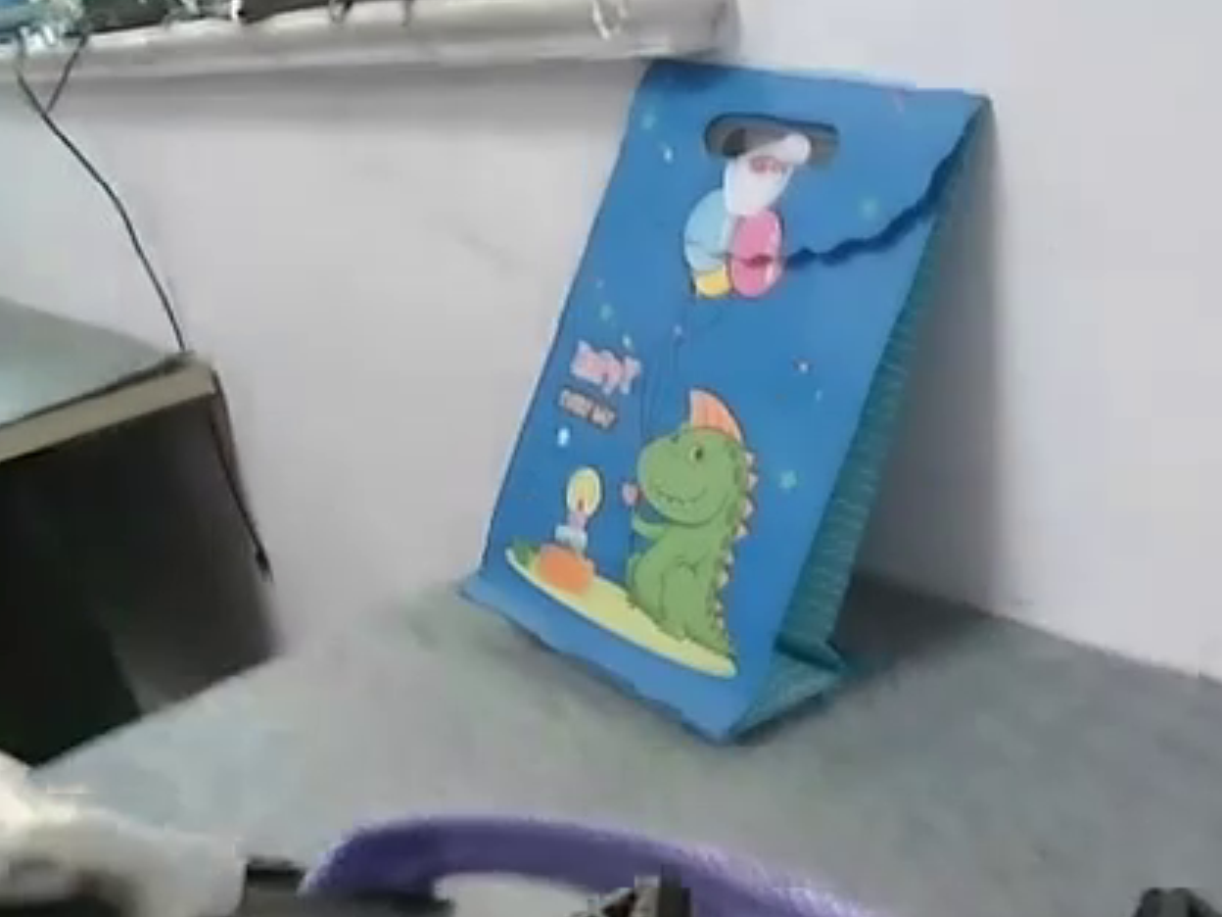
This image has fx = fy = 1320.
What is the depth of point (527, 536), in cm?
64.8
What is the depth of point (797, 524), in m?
0.519
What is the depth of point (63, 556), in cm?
136.5
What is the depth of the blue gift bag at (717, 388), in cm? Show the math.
Real size ≈ 27.0 cm
Edge pixels: (634, 693), (804, 76)
Size in pixels = √((804 - 634)² + (693 - 76)²) = 640 px
Depth = focal length · real size / size in pixels = 1320 · 27.0 / 640 = 55.7 cm
